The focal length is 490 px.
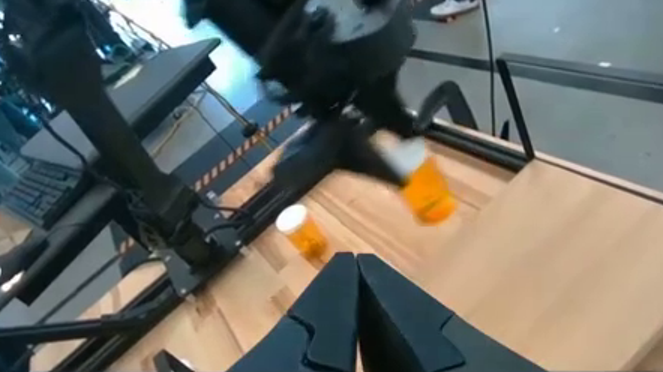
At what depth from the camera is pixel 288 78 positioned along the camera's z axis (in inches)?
13.69

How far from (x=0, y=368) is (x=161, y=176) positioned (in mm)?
401

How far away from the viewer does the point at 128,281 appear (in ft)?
2.77

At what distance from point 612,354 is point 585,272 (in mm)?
75

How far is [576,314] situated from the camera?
0.40 meters

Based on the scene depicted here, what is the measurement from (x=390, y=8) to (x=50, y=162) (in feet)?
3.91

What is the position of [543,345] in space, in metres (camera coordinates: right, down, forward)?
(0.168, 0.127, 0.392)

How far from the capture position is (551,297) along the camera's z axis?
418 mm

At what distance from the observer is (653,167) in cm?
151.3

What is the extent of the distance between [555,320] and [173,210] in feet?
1.58

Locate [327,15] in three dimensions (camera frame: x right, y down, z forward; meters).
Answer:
(-0.003, -0.115, 0.329)

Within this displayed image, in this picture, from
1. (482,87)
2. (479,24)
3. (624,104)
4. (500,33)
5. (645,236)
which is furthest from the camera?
(479,24)

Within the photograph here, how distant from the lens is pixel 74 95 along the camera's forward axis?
0.51m

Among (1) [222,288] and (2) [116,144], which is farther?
(1) [222,288]

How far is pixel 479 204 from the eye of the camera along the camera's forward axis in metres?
0.59

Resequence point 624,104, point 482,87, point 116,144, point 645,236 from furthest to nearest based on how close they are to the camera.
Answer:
point 482,87, point 624,104, point 116,144, point 645,236

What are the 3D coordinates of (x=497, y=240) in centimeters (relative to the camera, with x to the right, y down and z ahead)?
(16.2, 5.4, 48.4)

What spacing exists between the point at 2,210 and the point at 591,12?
94.81 inches

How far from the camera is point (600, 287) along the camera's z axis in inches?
15.91

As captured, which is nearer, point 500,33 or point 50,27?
point 50,27

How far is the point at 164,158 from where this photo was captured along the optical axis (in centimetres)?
321.4

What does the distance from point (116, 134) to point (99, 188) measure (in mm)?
568

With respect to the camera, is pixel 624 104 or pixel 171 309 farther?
pixel 624 104
